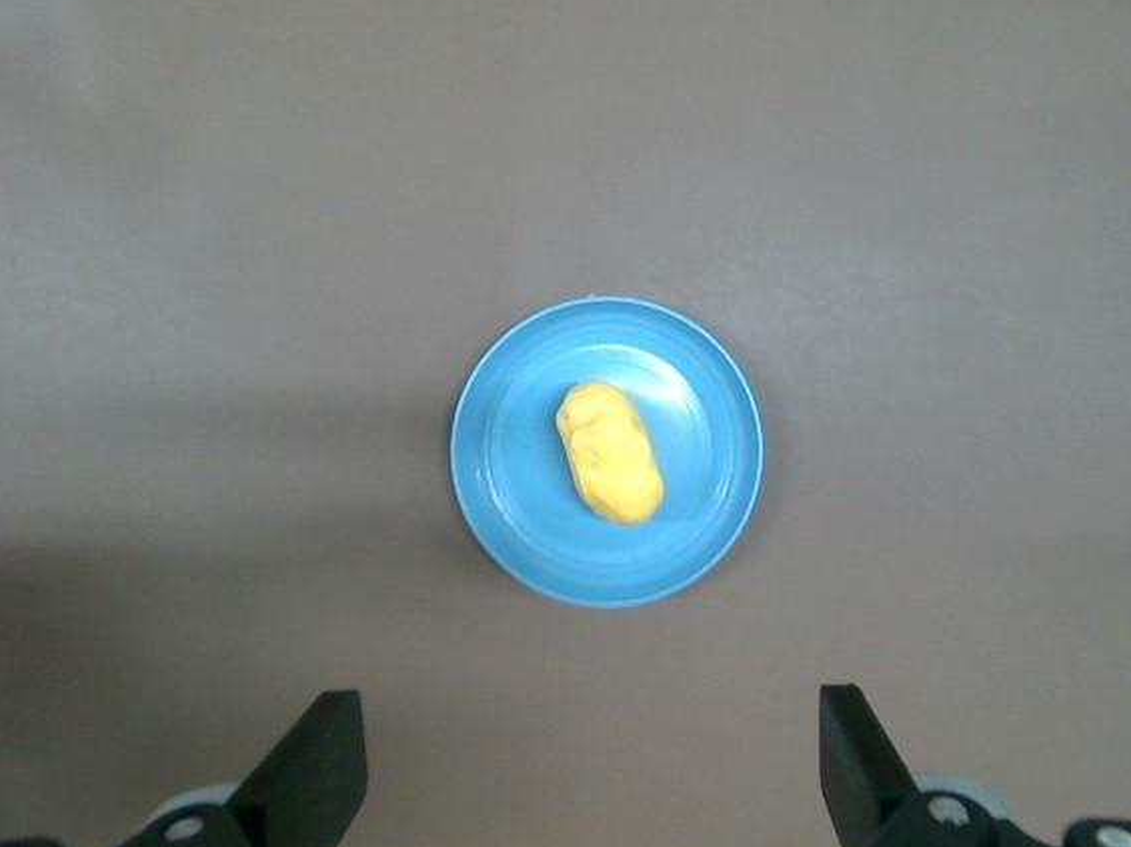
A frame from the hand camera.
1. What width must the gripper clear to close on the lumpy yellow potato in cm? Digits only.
4.9
